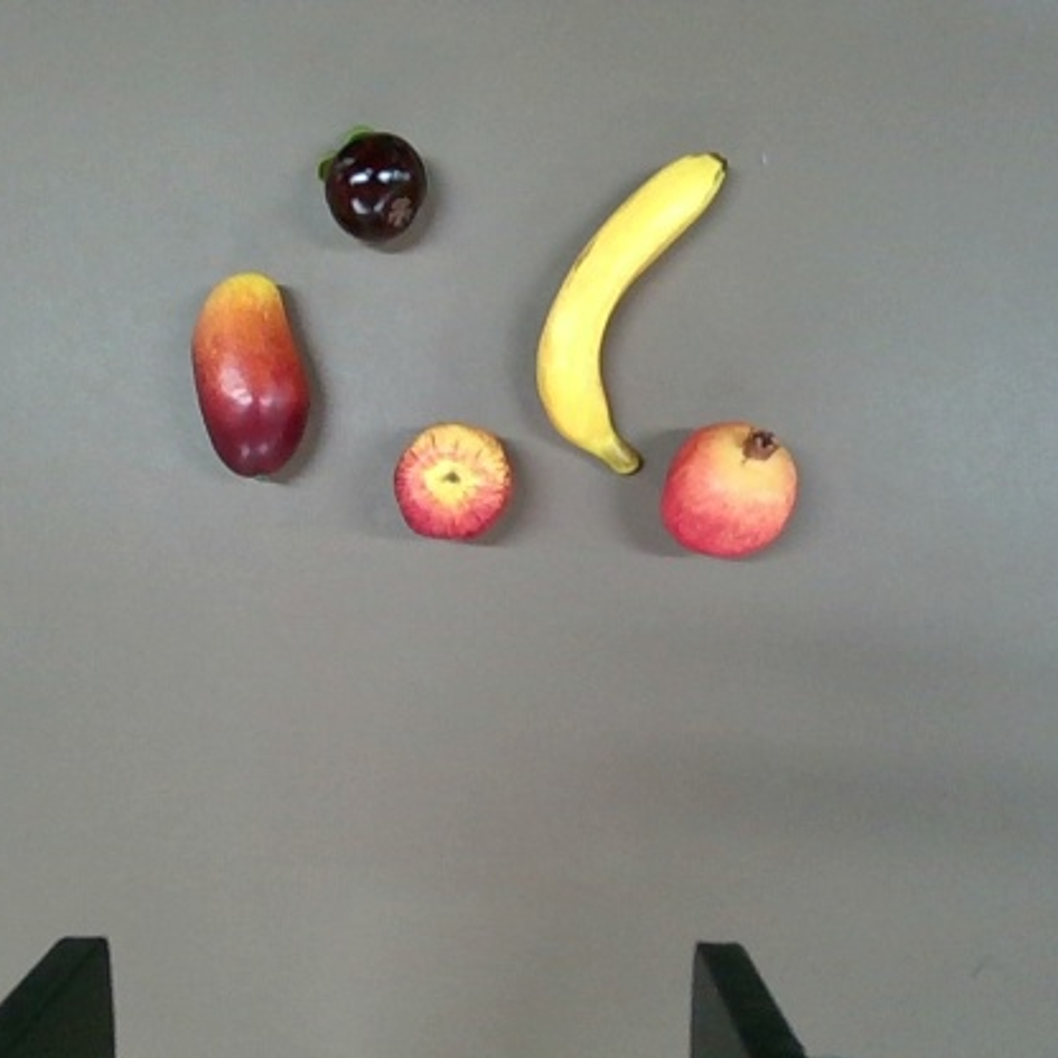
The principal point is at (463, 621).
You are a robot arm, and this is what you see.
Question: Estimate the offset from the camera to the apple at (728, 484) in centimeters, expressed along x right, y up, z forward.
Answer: (14.9, 7.7, 55.3)

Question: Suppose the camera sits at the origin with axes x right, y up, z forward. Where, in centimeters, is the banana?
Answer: (12.4, 24.9, 56.8)

